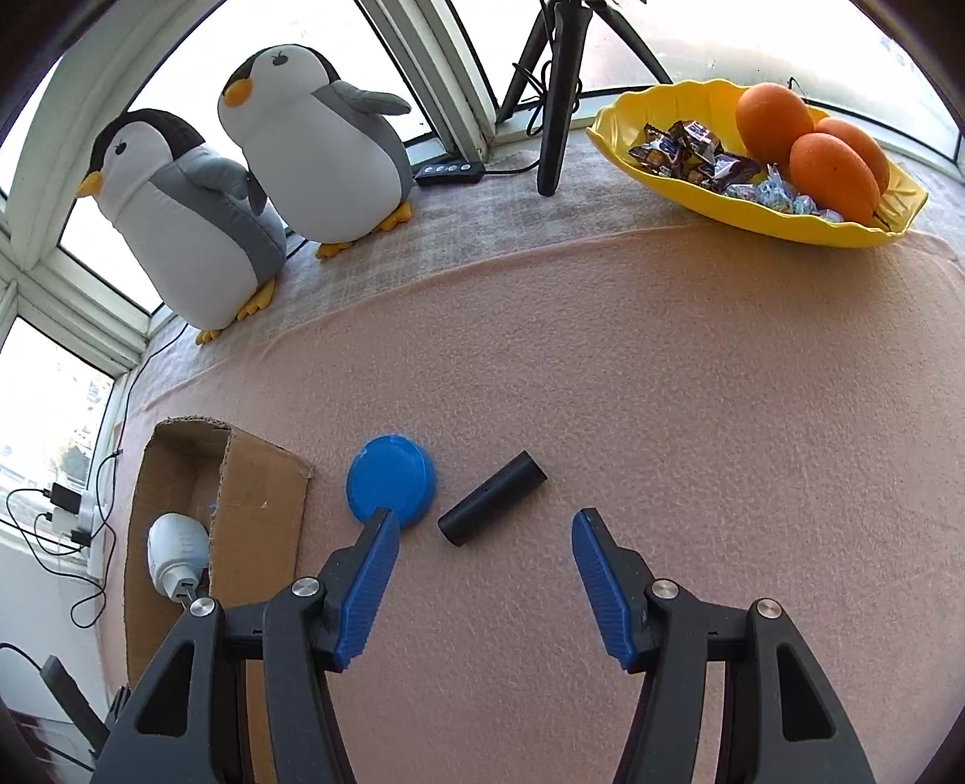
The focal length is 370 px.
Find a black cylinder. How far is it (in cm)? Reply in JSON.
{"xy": [491, 499], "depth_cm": 15.8}
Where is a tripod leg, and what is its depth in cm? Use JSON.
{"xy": [558, 114], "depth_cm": 19.1}
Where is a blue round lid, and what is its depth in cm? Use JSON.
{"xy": [391, 480], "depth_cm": 17.9}
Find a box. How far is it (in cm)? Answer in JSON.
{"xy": [258, 512], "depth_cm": 16.9}
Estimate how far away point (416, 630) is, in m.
0.159
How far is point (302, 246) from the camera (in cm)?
34.9
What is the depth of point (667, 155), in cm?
17.6
